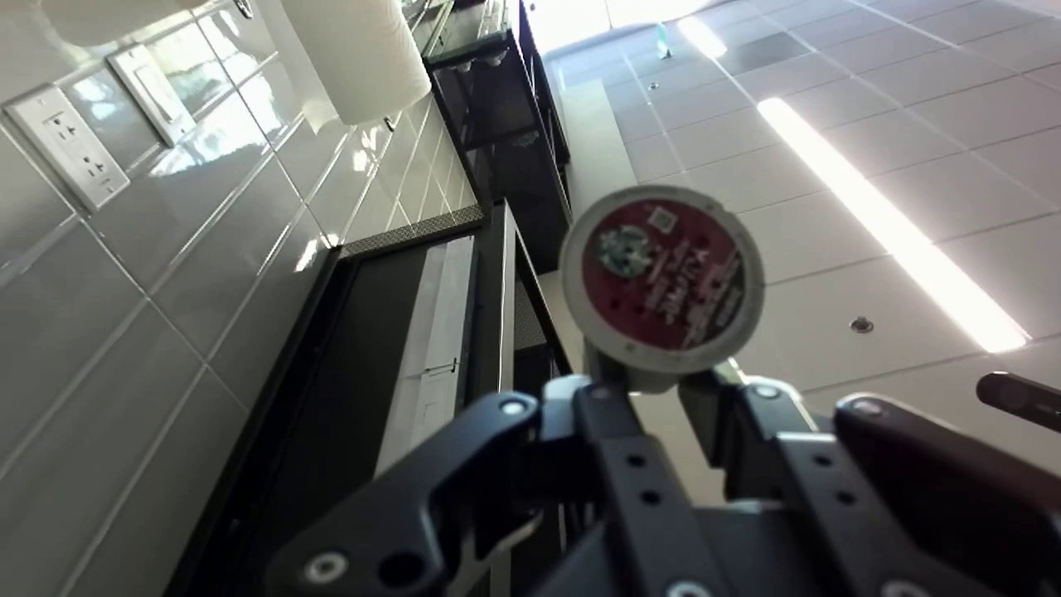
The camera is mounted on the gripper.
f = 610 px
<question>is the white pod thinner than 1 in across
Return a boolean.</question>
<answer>False</answer>
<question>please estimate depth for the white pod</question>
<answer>5.4 in</answer>
